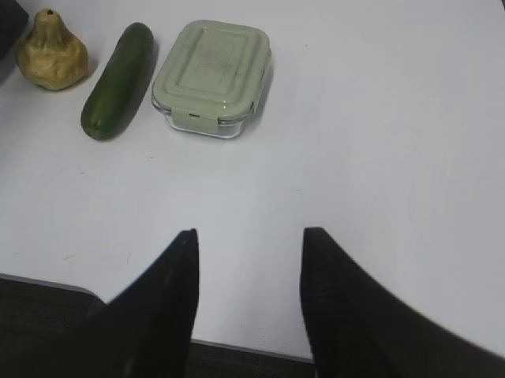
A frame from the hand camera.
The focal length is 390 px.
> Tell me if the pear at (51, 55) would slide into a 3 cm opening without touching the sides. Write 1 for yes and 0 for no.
0
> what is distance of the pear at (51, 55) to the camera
41 cm or so.
